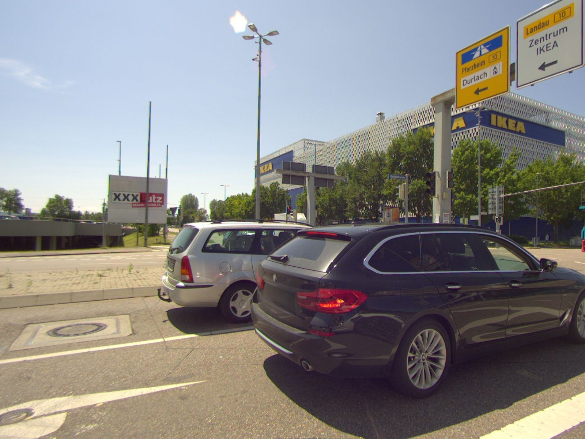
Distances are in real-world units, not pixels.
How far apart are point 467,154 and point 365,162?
25.7m

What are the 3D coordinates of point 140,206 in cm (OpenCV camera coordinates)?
(-1427, -122, 3517)

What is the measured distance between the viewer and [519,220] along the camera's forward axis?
237 ft

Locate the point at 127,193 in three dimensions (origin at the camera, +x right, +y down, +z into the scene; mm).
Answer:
(-15354, -2309, 34774)

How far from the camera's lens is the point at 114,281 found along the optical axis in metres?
7.81

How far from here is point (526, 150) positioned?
7385cm

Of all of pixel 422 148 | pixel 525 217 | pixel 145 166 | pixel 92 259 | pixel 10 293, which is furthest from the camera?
pixel 525 217

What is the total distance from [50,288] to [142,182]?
3029 centimetres

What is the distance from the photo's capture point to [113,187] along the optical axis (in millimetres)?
34378

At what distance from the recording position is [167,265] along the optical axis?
18.3 feet

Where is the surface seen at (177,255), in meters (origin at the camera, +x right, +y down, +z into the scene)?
(-1.62, 0.49, 5.21)

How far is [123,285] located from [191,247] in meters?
3.02

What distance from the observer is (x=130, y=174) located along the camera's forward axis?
3488cm

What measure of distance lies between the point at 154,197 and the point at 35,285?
1160 inches

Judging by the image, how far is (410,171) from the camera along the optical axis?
6261 cm

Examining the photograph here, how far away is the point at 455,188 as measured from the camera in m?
51.7

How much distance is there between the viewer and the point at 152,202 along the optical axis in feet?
117

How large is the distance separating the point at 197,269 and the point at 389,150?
65315 millimetres

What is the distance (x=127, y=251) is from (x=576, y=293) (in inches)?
902

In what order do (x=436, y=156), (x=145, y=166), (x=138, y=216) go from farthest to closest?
(x=138, y=216)
(x=145, y=166)
(x=436, y=156)

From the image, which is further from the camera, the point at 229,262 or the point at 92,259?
the point at 92,259

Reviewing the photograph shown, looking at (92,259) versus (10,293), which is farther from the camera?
(92,259)

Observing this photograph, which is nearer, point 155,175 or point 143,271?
point 143,271
